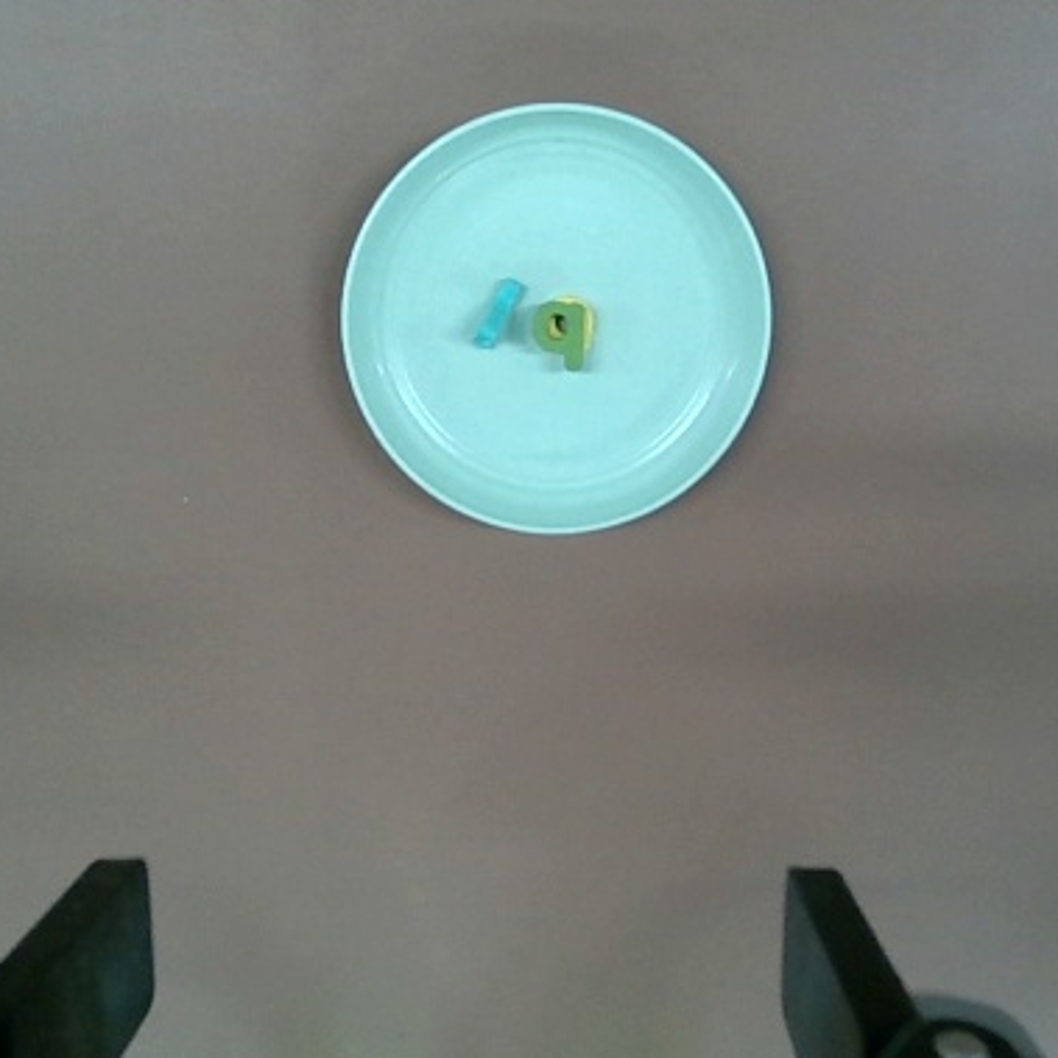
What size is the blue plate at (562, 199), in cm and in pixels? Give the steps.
Physical size ≈ 19.8 cm
Edges: (341, 318), (769, 318)
Apparent size = 769 − 341 = 428 px
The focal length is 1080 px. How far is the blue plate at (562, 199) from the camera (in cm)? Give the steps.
Depth = focal length × physical size / apparent size = 1080 × 19.8 / 428 = 50.0 cm
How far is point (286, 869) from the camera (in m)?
0.605
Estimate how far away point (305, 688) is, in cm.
57.5
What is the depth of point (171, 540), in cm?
55.1
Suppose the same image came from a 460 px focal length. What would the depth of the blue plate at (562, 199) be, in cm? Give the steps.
Depth = focal length × physical size / apparent size = 460 × 19.8 / 428 = 21.3 cm
